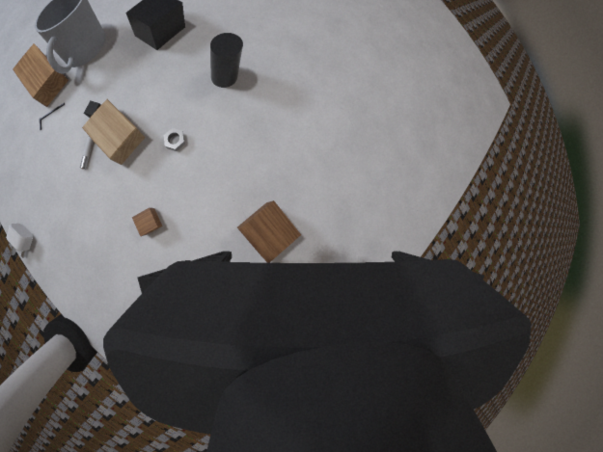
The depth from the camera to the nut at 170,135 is 28.3cm.
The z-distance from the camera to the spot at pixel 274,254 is 28.9cm.
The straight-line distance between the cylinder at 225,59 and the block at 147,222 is 21.2cm.
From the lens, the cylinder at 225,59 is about 23.7cm away.
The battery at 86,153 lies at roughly 24.5cm from the camera.
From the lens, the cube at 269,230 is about 28.6cm away.
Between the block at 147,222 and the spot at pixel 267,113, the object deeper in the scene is the spot at pixel 267,113.
